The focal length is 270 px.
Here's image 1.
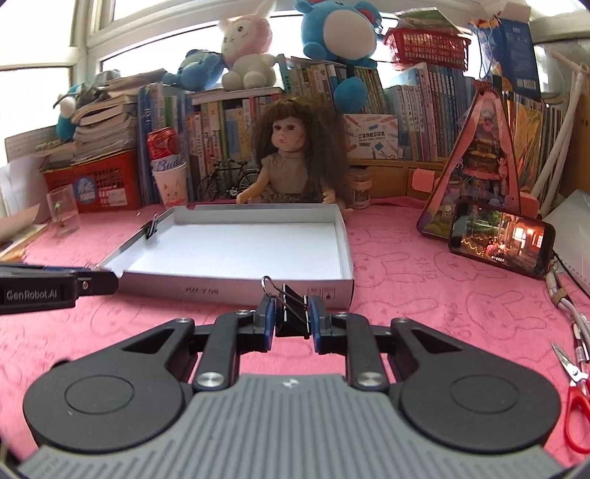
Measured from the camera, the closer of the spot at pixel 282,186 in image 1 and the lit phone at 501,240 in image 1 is the lit phone at 501,240 in image 1.
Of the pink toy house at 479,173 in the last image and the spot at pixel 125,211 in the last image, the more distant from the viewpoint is the spot at pixel 125,211 in the last image.
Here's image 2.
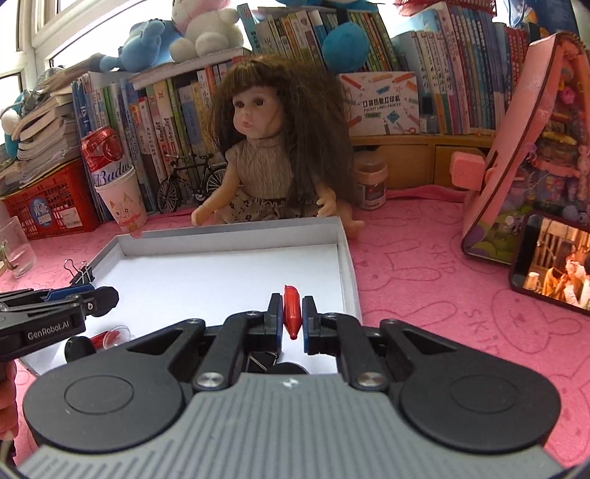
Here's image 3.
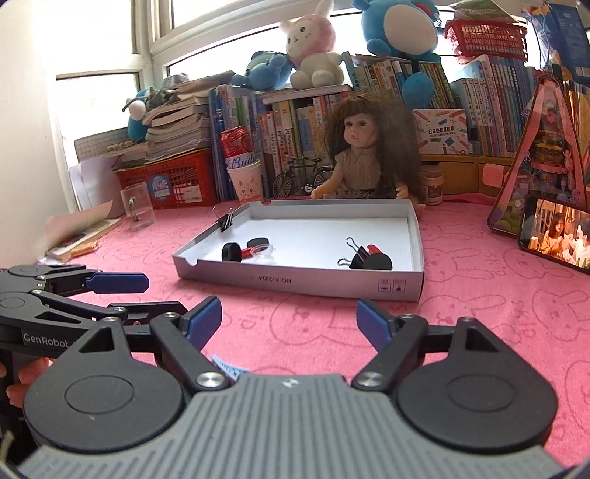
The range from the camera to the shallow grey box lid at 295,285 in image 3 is twenty-nine centimetres.
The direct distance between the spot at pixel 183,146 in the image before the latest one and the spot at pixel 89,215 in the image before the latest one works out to twenty-five centimetres.
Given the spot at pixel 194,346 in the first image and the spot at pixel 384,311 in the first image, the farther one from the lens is the spot at pixel 384,311 in the first image.
